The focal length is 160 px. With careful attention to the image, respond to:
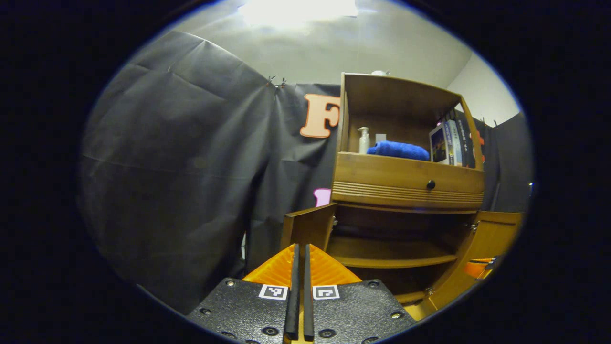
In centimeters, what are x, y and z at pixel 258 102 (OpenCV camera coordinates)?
(-26.4, -44.4, 73.8)

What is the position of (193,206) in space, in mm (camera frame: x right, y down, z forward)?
(-400, 132, 426)

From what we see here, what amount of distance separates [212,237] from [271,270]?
567 millimetres

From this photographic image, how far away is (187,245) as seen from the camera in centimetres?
38.3

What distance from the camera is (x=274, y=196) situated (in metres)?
0.757

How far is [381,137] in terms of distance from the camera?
0.625 m

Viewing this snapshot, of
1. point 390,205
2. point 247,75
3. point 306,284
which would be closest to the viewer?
point 306,284

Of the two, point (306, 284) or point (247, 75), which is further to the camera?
point (247, 75)

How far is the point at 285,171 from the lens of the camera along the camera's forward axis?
777 millimetres

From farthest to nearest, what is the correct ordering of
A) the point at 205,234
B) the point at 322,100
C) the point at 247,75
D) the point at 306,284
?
1. the point at 322,100
2. the point at 247,75
3. the point at 205,234
4. the point at 306,284

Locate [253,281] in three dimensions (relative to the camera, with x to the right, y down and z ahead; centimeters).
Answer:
(-3.4, 7.8, 7.0)

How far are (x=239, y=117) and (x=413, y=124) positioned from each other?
35.46 inches

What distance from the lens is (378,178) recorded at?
1.197ft

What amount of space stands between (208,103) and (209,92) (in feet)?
0.208

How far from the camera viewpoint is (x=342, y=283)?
7.1cm

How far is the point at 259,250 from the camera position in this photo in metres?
0.693

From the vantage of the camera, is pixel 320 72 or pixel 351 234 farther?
pixel 320 72

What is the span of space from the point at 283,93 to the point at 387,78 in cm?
66.4

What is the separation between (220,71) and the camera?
48.4 cm

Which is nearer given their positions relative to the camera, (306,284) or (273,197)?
(306,284)

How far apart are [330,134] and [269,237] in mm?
705

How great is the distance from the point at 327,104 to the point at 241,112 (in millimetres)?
498

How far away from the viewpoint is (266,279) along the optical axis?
7.5 cm
